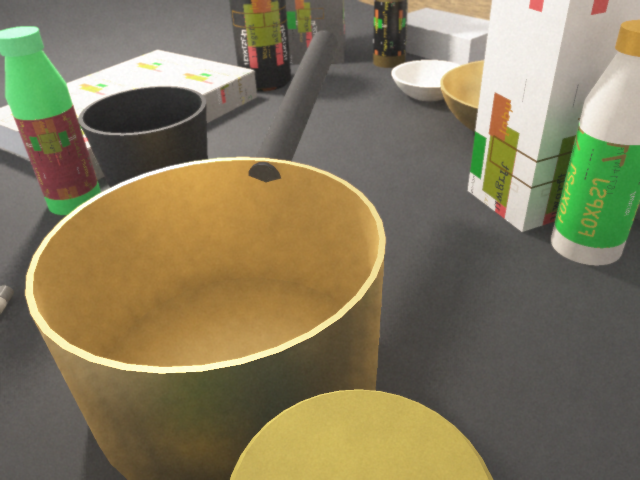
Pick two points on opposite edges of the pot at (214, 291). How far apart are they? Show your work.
Physical size ≈ 16.6 cm
Opposite edges: (67, 382), (366, 198)
Size in pixels = √((366 - 67)² + (382 - 198)²) = 351 px
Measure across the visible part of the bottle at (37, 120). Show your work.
Physical size ≈ 4.4 cm
Opposite edges: (18, 128), (74, 107)
Size in pixels = √((74 - 18)² + (128 - 107)²) = 60 px
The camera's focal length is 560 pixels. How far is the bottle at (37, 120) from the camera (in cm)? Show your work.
Depth = focal length × physical size / size in pixels = 560 × 4.4 / 60 = 41.1 cm
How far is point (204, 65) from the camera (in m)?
0.680
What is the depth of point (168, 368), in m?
0.207
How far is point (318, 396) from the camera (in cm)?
18.7
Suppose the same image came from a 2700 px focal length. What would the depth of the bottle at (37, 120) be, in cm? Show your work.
Depth = focal length × physical size / size in pixels = 2700 × 4.4 / 60 = 198.0 cm
